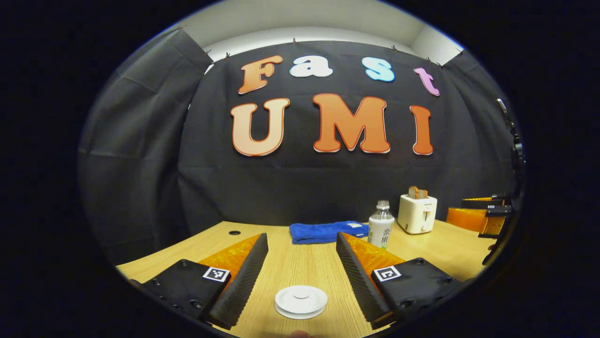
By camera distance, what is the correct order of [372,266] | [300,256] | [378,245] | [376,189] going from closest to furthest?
1. [372,266]
2. [378,245]
3. [300,256]
4. [376,189]

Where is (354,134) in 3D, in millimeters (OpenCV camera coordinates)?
(244, -184, 631)

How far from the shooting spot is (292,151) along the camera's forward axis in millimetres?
664

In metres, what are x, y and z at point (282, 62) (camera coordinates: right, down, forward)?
(-0.104, -0.727, 0.661)

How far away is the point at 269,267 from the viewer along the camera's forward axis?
1.117 feet

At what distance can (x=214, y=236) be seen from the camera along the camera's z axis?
505 mm

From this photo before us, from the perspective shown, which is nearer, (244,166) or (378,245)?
(378,245)

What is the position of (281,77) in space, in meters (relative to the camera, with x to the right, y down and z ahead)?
(-0.104, -0.573, 0.664)

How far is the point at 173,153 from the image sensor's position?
58.1 cm

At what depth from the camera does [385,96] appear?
23.70 inches

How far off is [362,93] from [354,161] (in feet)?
1.319

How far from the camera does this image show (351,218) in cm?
65.3

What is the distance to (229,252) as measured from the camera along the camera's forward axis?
0.100 metres

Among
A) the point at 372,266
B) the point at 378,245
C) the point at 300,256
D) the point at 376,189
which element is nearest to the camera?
the point at 372,266

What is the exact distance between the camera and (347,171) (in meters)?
0.646

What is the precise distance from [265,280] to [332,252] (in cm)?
25.0

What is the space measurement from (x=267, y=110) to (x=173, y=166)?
60.5 cm

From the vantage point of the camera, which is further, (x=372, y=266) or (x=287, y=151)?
(x=287, y=151)

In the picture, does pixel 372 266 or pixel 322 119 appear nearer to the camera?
pixel 372 266

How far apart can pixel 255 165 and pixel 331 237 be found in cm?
48.9

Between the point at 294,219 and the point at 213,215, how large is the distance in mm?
453

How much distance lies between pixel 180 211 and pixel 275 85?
3.076 ft

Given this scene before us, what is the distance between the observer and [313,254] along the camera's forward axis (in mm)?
425
